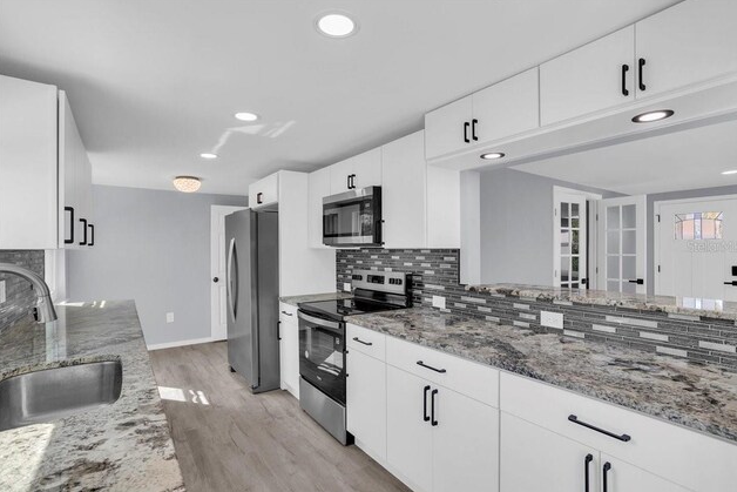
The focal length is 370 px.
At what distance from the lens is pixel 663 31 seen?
1.29 m

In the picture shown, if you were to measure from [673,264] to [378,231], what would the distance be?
296 centimetres

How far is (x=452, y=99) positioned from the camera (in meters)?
2.05

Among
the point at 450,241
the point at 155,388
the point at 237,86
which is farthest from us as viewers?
the point at 450,241

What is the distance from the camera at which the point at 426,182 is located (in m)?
2.36

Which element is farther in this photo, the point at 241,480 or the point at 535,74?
the point at 241,480

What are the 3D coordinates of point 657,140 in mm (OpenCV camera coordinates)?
(1745, -636, 2225)

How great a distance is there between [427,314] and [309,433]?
1255mm

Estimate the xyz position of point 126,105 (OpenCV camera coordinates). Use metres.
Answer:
(-1.39, -0.81, 2.13)

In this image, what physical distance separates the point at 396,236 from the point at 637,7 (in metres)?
1.69

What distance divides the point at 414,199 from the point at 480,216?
2.35ft

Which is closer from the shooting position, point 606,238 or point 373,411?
point 373,411

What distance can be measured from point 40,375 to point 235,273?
2.35 meters

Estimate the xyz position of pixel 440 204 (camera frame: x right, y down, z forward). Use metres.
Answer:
(0.47, -0.27, 2.40)

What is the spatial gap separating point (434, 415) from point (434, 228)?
1.11 meters

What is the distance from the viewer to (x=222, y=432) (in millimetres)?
2767

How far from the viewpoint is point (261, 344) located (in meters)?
3.48

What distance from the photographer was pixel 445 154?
6.98 feet

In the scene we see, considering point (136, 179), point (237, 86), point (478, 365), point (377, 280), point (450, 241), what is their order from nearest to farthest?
point (478, 365) → point (237, 86) → point (450, 241) → point (377, 280) → point (136, 179)

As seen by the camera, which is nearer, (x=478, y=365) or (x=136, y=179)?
(x=478, y=365)

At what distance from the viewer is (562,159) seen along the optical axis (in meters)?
2.63

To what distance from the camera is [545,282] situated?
3.26 meters

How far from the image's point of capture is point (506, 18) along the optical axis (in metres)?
1.36
